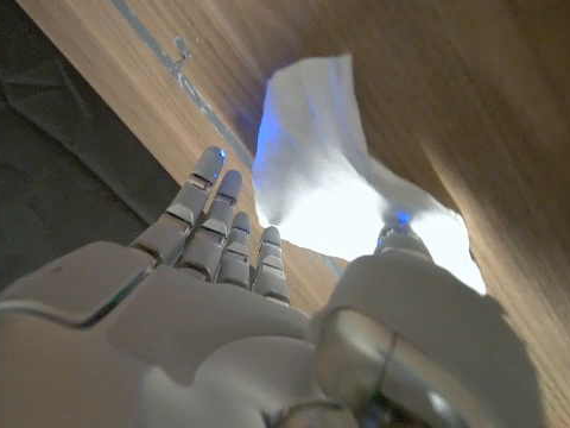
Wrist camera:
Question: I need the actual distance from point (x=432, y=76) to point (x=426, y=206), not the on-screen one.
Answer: 2.0 inches

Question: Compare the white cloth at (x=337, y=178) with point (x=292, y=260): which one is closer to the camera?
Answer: The white cloth at (x=337, y=178)

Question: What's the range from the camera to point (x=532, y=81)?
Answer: 3.2 inches

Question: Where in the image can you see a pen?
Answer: There isn't a pen in this view.

